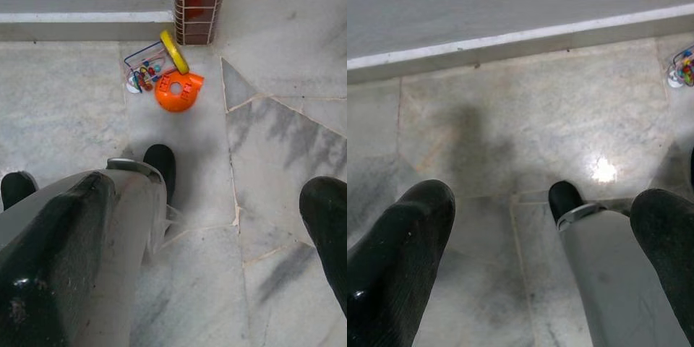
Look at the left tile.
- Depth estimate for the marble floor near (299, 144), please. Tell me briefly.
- The marble floor near (299, 144) is at a depth of 63.0cm.
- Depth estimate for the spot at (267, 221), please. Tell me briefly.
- The spot at (267, 221) is at a depth of 63.7cm.
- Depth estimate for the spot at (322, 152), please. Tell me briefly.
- The spot at (322, 152) is at a depth of 63.1cm.
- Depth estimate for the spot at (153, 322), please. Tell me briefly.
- The spot at (153, 322) is at a depth of 65.6cm.
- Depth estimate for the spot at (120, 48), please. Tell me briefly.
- The spot at (120, 48) is at a depth of 62.4cm.
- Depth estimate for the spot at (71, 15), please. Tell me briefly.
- The spot at (71, 15) is at a depth of 53.3cm.
